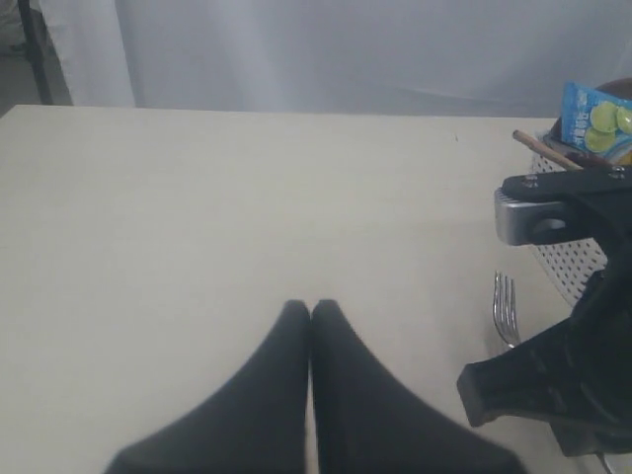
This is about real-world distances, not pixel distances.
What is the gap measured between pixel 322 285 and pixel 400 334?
74mm

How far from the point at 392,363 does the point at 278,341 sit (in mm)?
257

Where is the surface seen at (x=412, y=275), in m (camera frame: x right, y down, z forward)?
(0.082, 0.050, 0.407)

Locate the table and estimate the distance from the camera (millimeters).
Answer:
(197,197), 493 millimeters

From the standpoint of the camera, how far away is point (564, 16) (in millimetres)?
829

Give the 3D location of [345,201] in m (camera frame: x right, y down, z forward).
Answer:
(0.032, -0.013, 0.494)

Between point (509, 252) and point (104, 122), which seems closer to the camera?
point (509, 252)

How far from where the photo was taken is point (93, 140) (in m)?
0.580

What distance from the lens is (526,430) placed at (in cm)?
29.2

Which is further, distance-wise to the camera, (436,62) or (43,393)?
(436,62)

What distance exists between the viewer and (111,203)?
477 millimetres

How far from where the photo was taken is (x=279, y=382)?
0.254 feet

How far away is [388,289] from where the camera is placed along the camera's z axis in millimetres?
392

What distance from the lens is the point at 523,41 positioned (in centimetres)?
85.6

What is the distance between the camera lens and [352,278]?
1.314 feet

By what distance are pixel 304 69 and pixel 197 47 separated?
0.604 ft

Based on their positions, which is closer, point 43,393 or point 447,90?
point 43,393

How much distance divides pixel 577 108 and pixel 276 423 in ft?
1.469
